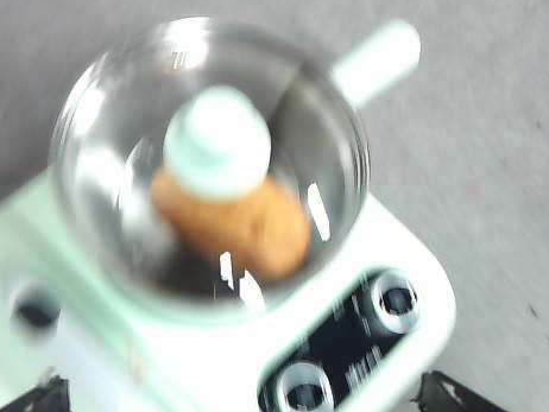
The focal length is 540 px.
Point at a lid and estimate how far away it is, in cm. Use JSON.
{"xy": [209, 153], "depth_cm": 23.4}
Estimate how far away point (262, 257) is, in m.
0.27
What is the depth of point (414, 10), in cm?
48.6
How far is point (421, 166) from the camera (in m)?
0.45
